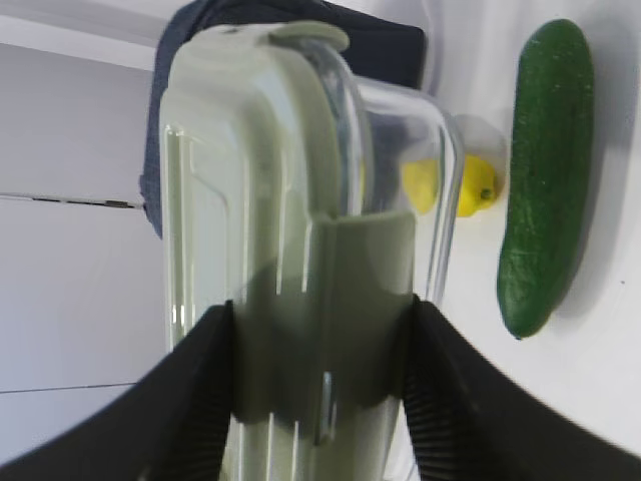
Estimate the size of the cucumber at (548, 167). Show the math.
Actual size ≈ 16.8 cm
Edges: (532, 333), (564, 20)
Apparent size = √((564 − 532)² + (333 − 20)²) = 315 px
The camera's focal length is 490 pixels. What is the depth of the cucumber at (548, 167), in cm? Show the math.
Depth = focal length × actual size ÷ apparent size = 490 × 16.8 ÷ 315 = 26.1 cm
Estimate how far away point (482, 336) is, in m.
0.333
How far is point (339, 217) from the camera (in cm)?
9.4
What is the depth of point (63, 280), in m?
1.136
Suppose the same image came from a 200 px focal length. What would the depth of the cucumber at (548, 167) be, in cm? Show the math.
Depth = focal length × actual size ÷ apparent size = 200 × 16.8 ÷ 315 = 10.7 cm
